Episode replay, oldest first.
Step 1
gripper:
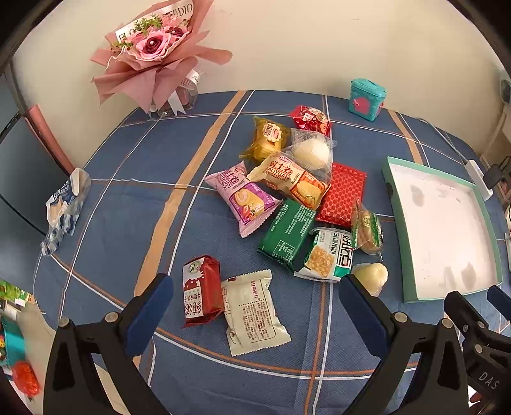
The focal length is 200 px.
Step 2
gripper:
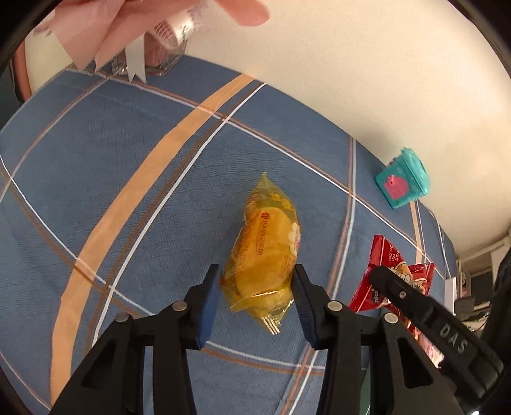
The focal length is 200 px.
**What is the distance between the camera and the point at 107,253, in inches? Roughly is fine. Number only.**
5

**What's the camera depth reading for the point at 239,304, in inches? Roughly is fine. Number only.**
4

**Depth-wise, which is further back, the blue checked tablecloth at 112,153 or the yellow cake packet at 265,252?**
blue checked tablecloth

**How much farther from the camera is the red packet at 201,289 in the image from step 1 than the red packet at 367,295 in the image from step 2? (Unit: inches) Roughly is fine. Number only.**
2

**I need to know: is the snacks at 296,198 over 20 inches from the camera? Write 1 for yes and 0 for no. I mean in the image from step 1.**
0

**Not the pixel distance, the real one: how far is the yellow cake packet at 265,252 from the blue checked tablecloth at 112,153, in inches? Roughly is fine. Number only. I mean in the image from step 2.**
7

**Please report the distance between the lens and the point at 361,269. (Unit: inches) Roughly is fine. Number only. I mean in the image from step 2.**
9

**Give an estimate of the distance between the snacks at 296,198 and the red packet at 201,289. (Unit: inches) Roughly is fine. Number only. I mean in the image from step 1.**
6

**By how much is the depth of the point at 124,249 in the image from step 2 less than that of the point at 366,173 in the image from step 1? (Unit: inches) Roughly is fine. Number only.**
6

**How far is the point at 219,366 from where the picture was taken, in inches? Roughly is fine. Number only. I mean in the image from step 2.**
5

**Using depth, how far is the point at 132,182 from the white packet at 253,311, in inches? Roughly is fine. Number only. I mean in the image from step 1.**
13

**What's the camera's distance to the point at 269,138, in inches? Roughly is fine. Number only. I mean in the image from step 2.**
9

